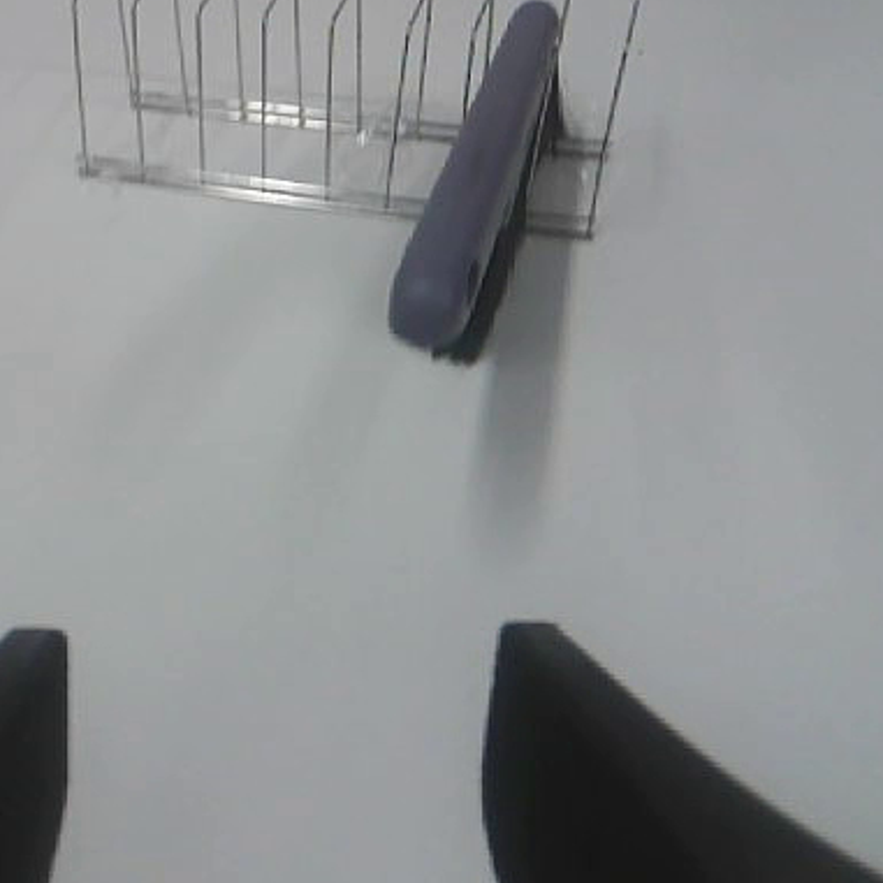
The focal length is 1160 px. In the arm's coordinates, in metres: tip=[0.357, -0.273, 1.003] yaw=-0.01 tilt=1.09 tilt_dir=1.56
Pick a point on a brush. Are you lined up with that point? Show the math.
Brush: pixel (476, 177)
Spot straight below the gripper: below the image
Gap right in the image ≈ 0.088 m
Gap up in the image ≈ 0.313 m
Image right, in the arm's axes = (cos(yaw), sin(yaw)) = (cos(-0.01), sin(-0.01)) = (1.000, -0.010)
Image up, in the arm's axes = (-sin(yaw), cos(yaw)) = (0.010, 1.000)
Move = gap right * image right + gap up * image up = 0.088 * (1.000, -0.010) + 0.313 * (0.010, 1.000) = (0.091, 0.312) m
New position = tip + move = (0.357, -0.273) + (0.091, 0.312) = (0.448, 0.039) m
Length of the move = sqrt(0.091^2 + 0.312^2) = 0.325 m
Lined up (within 0.02 m)? 0.325 >= 0.02, so no
